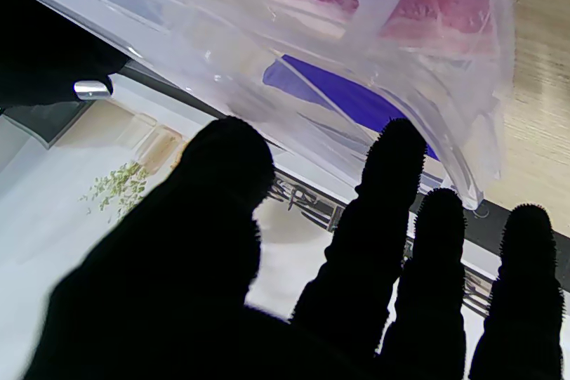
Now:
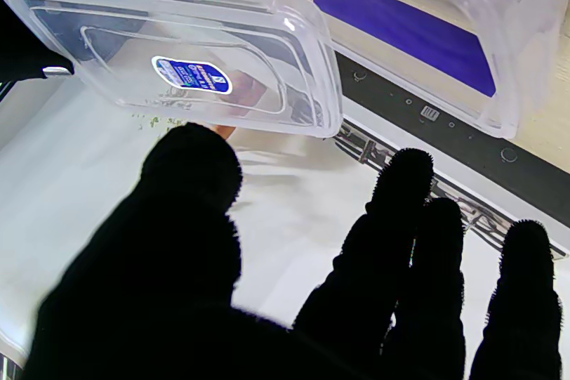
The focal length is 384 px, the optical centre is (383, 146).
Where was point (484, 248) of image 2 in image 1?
[466, 311]
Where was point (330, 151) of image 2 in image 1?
[297, 221]
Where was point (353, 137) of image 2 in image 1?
[320, 204]
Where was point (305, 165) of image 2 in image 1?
[269, 239]
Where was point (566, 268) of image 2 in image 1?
hidden
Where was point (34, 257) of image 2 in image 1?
out of view
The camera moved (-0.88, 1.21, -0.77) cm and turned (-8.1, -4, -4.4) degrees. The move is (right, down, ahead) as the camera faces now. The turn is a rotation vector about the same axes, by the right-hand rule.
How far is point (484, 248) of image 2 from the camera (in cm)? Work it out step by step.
In image 1: (466, 311)
Lens distortion: small
Without the rotation = (466, 311) rotated by (8.1, 4, 4.4) degrees = (479, 259)
Disparity in y = 259 - 248 = 11 px
Pixels from centre = 259 - 146 = 113 px
Depth = (focal length × move down - pixels from centre × move ahead) / disparity = (384 × 1.21 - 113 × (-0.77)) / 11 = (464.64 - (-87.01)) / 11 = 551.65 / 11 = 50.1 cm
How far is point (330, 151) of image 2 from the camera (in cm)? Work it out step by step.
In image 1: (297, 221)
Lens distortion: small
Without the rotation = (297, 221) rotated by (8.1, 4, 4.4) degrees = (323, 160)
Disparity in y = 160 - 151 = 9 px, too small to triangulate
Depth ≈ 61.5 cm
